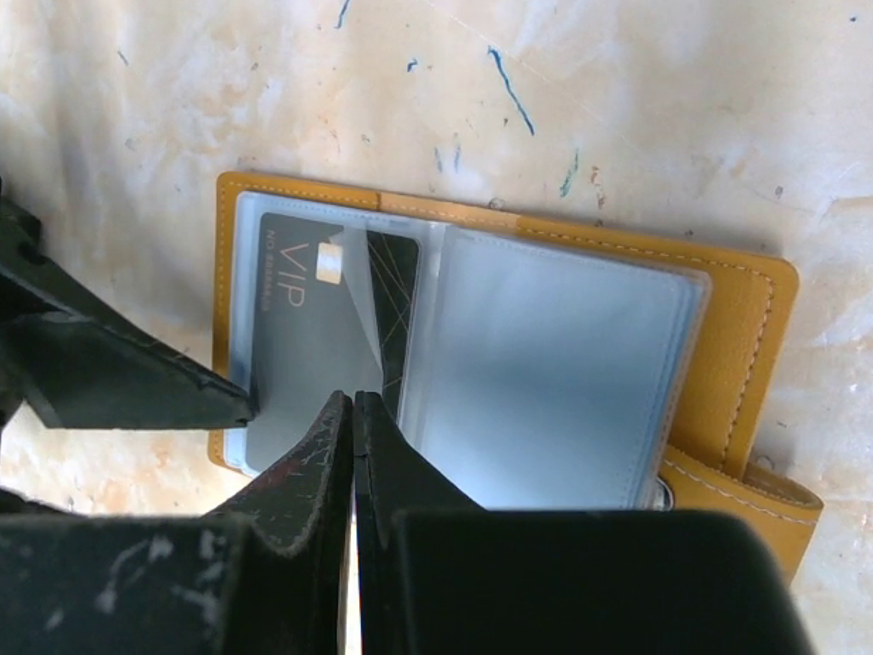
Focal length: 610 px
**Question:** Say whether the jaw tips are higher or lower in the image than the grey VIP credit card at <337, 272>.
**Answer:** Lower.

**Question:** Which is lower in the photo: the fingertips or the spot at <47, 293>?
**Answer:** The fingertips.

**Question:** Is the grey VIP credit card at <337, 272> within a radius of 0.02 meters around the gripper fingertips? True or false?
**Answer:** False.

